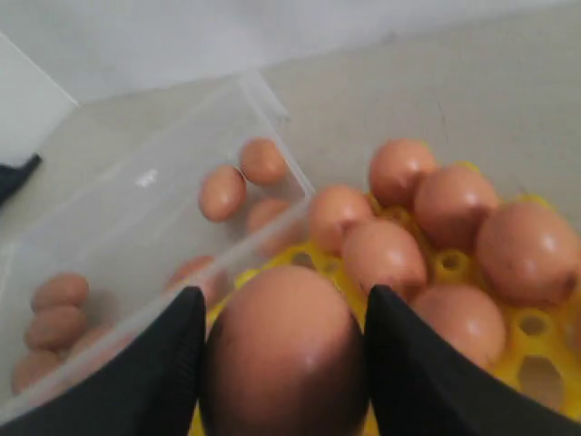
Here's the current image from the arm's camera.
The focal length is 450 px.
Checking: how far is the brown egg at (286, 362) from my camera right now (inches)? Depth: 3.7 in.
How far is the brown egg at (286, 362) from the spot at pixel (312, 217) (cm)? About 17.9 cm apart.
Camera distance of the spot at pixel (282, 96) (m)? 0.554 m, roughly.
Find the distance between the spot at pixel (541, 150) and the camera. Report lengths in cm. About 30.1 cm from the camera.
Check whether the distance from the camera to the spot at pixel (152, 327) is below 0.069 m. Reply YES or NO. NO.
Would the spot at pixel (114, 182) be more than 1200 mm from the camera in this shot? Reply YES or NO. NO.
